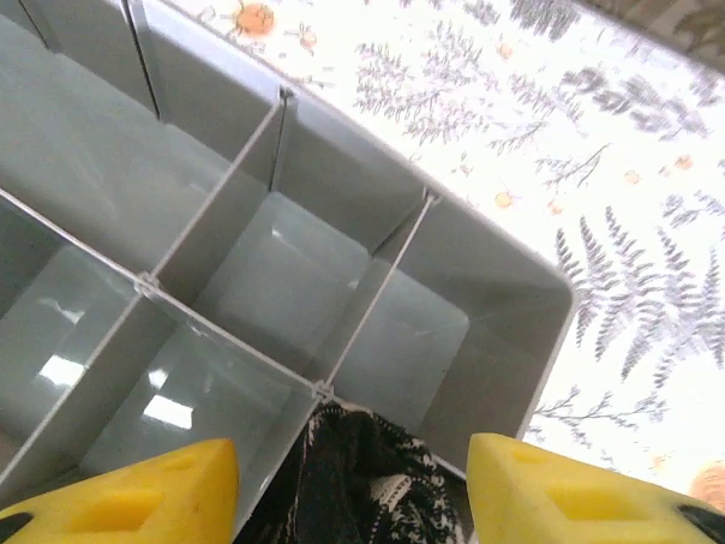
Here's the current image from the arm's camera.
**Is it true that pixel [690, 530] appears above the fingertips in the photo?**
No.

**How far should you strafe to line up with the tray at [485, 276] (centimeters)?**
Right by 5 centimeters.

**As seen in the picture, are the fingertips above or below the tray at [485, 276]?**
Below.

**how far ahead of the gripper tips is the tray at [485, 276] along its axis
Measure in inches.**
4 inches.

